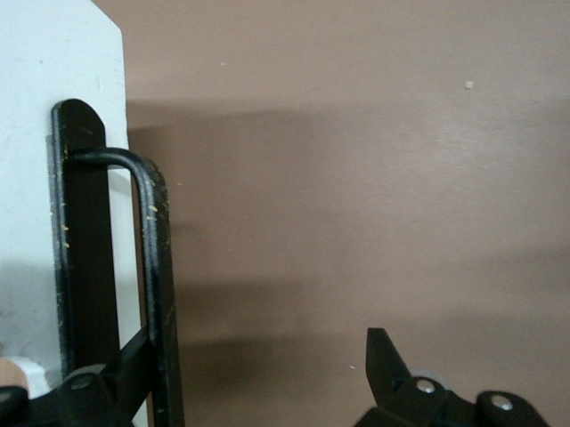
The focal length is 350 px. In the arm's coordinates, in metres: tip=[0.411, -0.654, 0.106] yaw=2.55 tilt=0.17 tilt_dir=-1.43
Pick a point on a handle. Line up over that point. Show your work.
Handle: at (153, 267)
Going straight down, the gripper lands at: (291, 299)
Gap right in the image: about -0.037 m
Gap up in the image: about 0.043 m
Image right, in the arm's axes = (cos(yaw), sin(yaw)) = (cos(2.55), sin(2.55)) = (-0.830, 0.558)
Image up, in the arm's axes = (-sin(yaw), cos(yaw)) = (-0.558, -0.830)
Move = gap right * image right + gap up * image up = -0.037 * (-0.830, 0.558) + 0.043 * (-0.558, -0.830) = (0.007, -0.056) m
Goal = tip + move = (0.411, -0.654) + (0.007, -0.056) = (0.418, -0.710) m
Length of the move = sqrt(0.007^2 + (-0.056)^2) = 0.056 m
Lined up already (within 0.02 m)? 0.056 >= 0.02, so no
